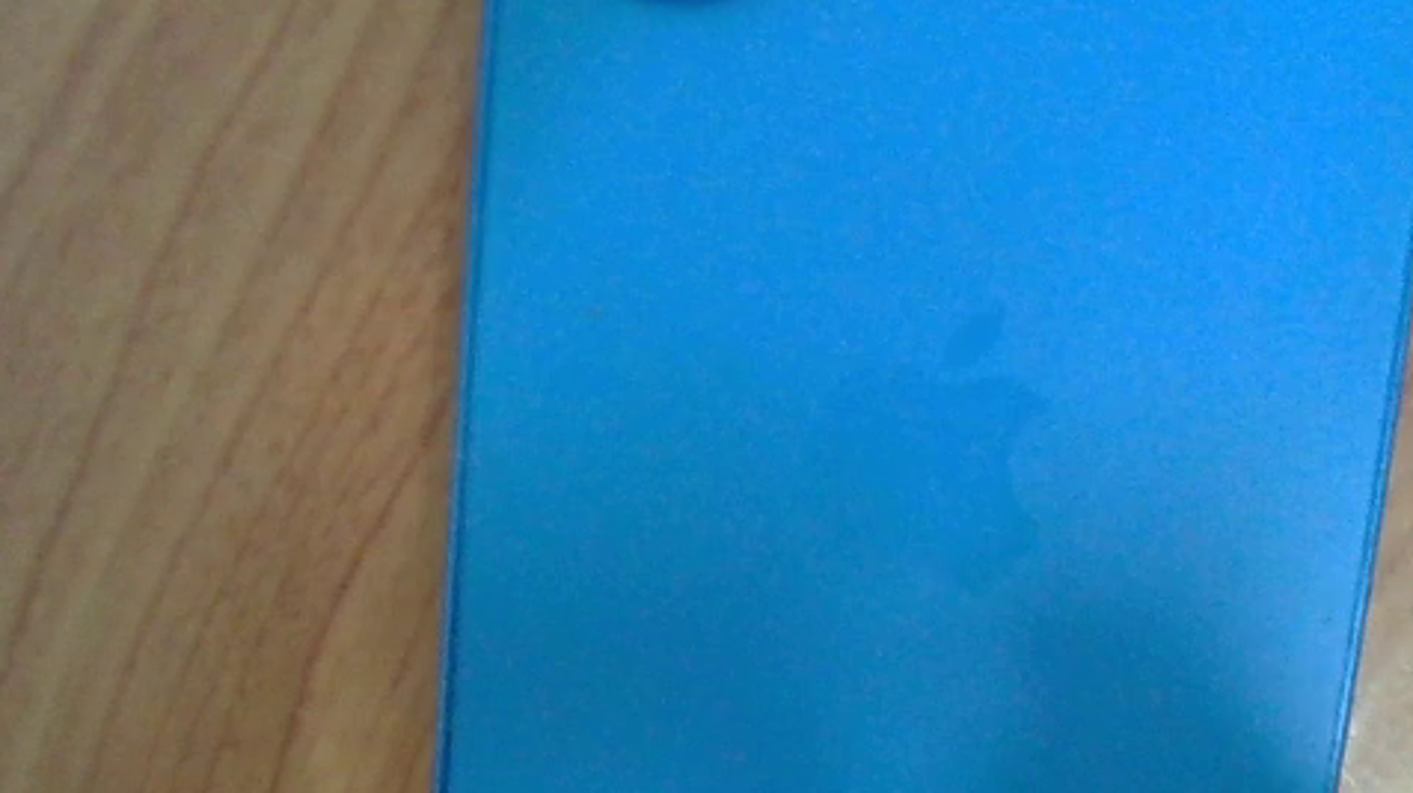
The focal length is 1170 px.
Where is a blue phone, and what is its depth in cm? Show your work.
Position in the image: (948, 212)
Endpoints: (457, 531), (1366, 584)
Apparent size = √((1366 - 457)² + (584 - 531)²) = 911 px
Actual size ≈ 6.7 cm
Distance from the camera = focal length × actual size / apparent size = 1170 × 6.7 / 911 = 8.6 cm
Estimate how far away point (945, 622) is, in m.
0.085
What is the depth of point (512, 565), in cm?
8.5
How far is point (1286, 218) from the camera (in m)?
0.083
